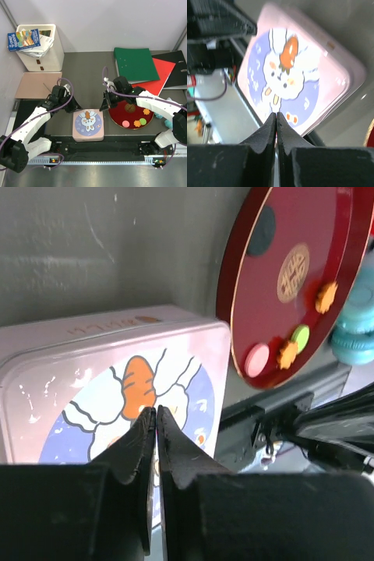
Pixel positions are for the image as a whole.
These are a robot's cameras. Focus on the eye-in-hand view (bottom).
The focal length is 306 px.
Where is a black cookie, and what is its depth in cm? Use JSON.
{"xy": [262, 229], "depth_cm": 28.3}
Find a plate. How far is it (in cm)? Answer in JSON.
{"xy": [336, 233], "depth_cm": 40.9}
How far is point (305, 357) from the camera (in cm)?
46.5
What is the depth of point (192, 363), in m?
0.228
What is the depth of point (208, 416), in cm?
26.7
